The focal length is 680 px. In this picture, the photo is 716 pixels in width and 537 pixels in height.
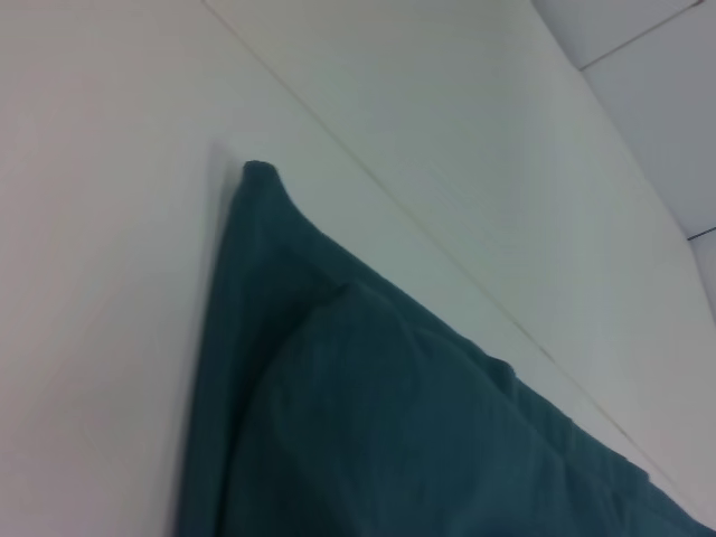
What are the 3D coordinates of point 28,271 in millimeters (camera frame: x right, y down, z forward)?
(-83, -1, 178)

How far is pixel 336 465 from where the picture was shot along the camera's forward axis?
9.08 inches

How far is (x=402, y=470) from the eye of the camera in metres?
0.261

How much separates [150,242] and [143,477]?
0.236 feet

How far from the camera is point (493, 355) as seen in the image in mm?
371

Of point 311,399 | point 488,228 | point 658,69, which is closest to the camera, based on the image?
point 311,399

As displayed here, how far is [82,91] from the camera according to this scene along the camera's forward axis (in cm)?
21.6

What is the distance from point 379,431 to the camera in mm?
257

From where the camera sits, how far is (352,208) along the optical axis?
0.315 metres

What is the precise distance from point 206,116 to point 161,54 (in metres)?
0.027

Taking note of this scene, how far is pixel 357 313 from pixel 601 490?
0.729ft

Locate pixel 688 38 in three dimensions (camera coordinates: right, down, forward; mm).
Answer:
(416, -290, 848)

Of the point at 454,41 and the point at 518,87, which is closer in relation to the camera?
the point at 454,41

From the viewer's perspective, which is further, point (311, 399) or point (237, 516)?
point (311, 399)

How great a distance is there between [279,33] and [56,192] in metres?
0.168

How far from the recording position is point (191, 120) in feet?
0.828

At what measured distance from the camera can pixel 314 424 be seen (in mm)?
231

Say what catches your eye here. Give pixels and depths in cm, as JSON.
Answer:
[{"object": "shirt", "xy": [369, 404], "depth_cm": 25.8}]
